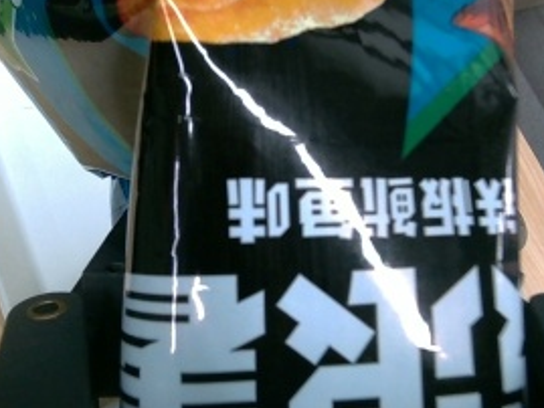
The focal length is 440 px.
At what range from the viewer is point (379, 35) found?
6.3 cm

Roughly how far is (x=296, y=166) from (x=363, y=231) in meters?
0.01

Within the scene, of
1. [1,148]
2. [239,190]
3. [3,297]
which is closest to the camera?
[239,190]

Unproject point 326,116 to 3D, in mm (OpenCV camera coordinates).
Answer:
(8, -12, 62)

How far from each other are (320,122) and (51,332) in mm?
52

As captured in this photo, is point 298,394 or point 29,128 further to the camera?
point 29,128

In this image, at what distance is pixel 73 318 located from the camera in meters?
0.07

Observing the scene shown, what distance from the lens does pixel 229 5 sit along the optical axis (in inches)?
2.38

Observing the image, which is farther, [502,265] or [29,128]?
[29,128]

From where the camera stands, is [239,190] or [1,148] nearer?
[239,190]

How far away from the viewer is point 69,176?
10.97 inches

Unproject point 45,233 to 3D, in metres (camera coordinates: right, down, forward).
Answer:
(-0.141, 0.018, 0.263)

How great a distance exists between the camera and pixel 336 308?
0.06 metres

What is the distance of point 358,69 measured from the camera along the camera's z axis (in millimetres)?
63

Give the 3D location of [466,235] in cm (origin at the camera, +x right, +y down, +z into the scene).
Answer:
(2.7, 0.4, 6.4)

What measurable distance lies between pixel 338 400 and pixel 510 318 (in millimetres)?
28

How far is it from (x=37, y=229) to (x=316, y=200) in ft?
0.83

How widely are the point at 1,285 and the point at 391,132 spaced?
0.24 meters

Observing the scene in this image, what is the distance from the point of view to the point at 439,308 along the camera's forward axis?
0.206 ft

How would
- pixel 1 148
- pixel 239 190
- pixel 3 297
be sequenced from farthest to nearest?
pixel 1 148 > pixel 3 297 > pixel 239 190

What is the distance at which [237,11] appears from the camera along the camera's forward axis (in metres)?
0.06

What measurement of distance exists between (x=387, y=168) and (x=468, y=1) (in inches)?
1.09

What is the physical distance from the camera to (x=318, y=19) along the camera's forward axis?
0.06 m
